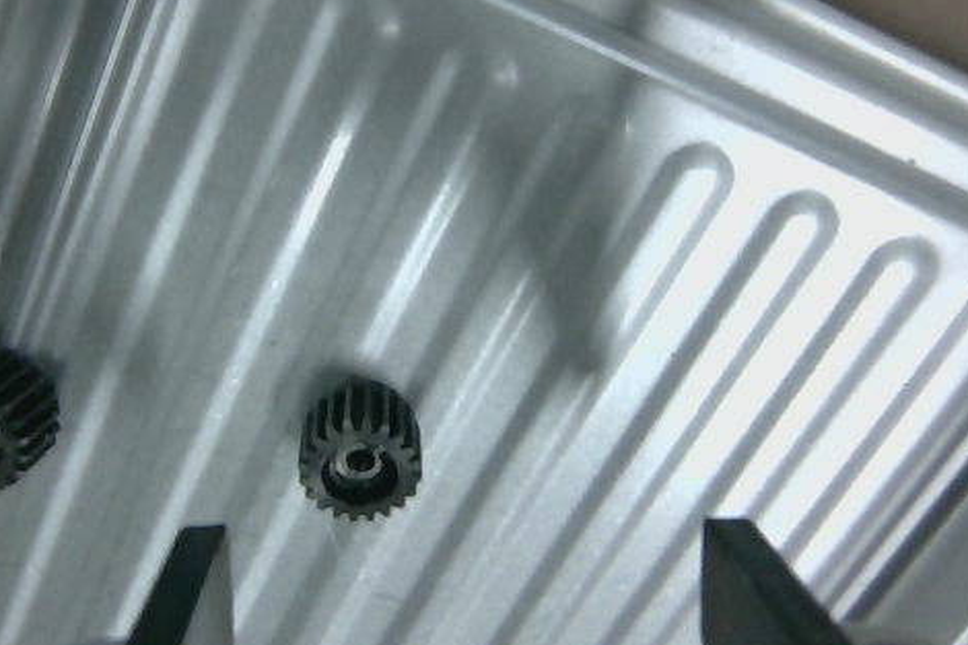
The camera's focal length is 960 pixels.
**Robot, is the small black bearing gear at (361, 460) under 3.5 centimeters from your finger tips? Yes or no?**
yes

